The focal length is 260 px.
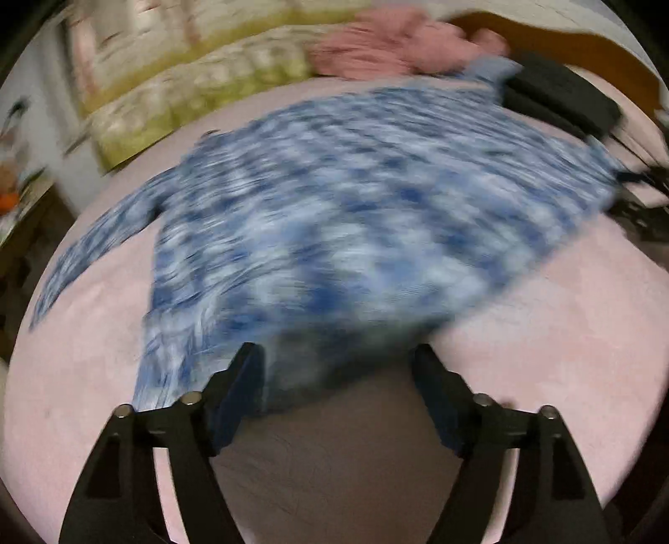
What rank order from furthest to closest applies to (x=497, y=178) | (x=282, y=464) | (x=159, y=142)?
(x=159, y=142), (x=497, y=178), (x=282, y=464)

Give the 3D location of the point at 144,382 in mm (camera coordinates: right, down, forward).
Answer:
(-131, 72, 133)

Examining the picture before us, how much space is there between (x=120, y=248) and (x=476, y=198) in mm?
438

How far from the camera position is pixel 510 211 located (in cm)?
14.1

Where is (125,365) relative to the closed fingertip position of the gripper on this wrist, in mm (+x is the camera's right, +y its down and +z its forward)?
(-172, 36, 23)

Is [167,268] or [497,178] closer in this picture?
[497,178]

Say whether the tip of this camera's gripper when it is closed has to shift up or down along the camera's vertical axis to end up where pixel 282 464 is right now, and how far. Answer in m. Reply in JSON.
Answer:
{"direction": "down", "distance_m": 0.060}

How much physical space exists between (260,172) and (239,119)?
0.554 m

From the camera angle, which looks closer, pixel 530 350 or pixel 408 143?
pixel 530 350

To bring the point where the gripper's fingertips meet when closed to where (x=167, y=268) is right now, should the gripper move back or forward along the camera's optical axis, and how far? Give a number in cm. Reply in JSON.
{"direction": "forward", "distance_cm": 6.4}

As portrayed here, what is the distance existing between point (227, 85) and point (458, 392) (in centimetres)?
135.9

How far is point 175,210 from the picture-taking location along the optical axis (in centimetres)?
26.2

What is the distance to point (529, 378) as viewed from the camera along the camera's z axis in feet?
0.345

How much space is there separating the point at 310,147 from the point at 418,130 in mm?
136

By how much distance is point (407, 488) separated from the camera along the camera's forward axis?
8.8 cm

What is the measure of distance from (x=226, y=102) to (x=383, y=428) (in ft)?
4.417

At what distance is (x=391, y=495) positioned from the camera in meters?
0.087

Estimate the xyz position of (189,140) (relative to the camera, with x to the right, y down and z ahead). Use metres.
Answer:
(-0.453, -0.439, 0.634)

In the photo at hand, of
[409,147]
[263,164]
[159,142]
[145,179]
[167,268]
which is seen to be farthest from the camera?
[159,142]

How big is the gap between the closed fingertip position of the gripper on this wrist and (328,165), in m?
0.177

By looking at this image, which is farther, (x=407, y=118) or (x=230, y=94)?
(x=230, y=94)

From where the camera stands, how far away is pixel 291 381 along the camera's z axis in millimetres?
126

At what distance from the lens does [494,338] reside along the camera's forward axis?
12.5 centimetres

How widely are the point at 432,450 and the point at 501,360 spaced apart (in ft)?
0.205

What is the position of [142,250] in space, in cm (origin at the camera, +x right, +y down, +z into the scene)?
(-23.9, -3.6, 25.9)

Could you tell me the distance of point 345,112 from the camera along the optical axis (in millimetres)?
373

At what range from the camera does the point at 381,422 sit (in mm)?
113
